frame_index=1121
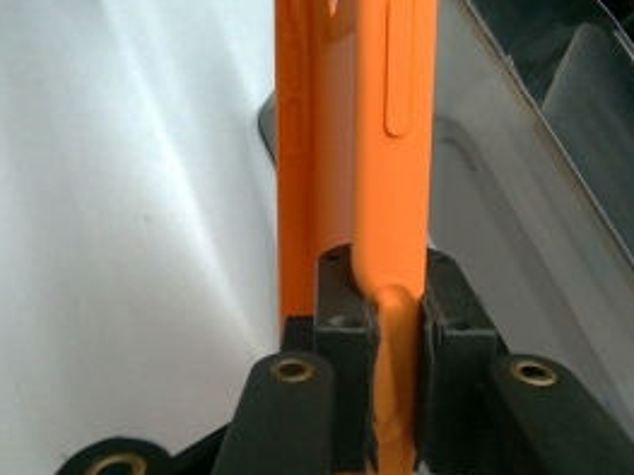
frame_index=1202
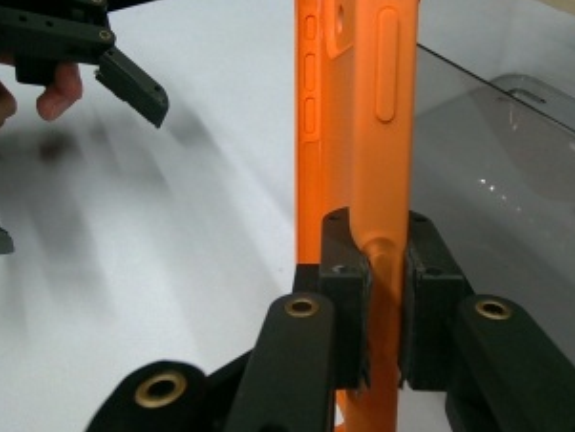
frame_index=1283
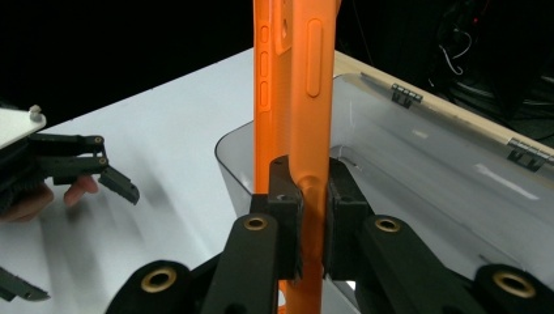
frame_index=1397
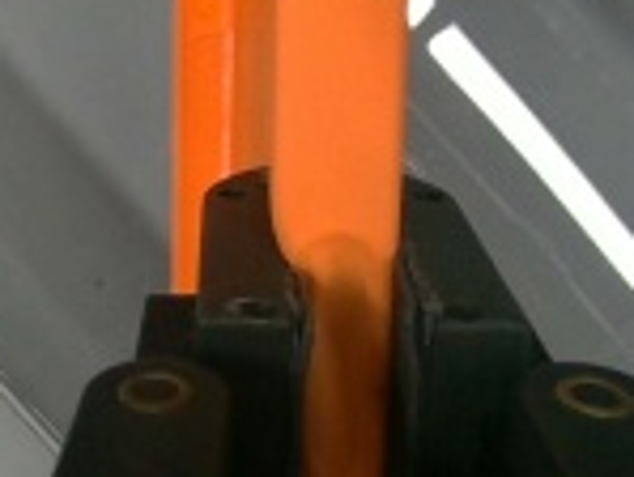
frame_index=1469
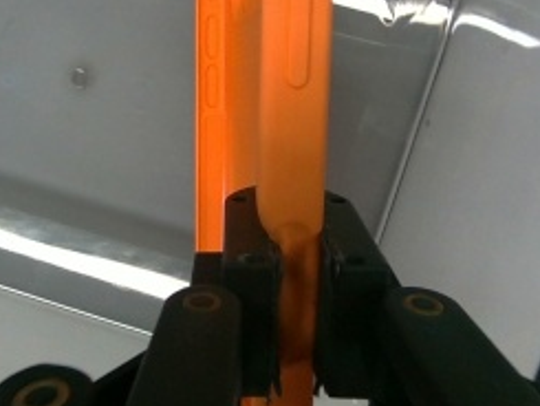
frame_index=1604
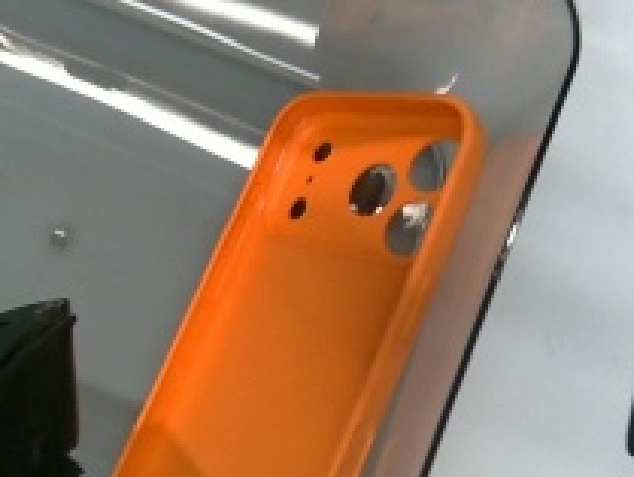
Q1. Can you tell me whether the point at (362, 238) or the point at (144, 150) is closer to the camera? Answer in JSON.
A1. {"result": "point at (362, 238)"}

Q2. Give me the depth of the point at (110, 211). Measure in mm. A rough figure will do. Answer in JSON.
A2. {"result_mm": 218}

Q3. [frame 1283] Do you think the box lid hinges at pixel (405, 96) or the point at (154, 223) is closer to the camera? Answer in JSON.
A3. {"result": "box lid hinges at pixel (405, 96)"}

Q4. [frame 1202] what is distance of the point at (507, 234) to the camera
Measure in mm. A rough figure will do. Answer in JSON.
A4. {"result_mm": 192}

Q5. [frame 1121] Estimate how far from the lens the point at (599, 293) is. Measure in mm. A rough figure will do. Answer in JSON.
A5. {"result_mm": 319}

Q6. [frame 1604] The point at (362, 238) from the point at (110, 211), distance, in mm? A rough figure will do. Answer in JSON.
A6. {"result_mm": 87}

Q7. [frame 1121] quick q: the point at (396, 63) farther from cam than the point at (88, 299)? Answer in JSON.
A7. {"result": false}

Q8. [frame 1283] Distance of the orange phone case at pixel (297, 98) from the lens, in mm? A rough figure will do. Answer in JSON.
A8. {"result_mm": 75}

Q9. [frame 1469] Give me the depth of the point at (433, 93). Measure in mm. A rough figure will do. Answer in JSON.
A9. {"result_mm": 157}

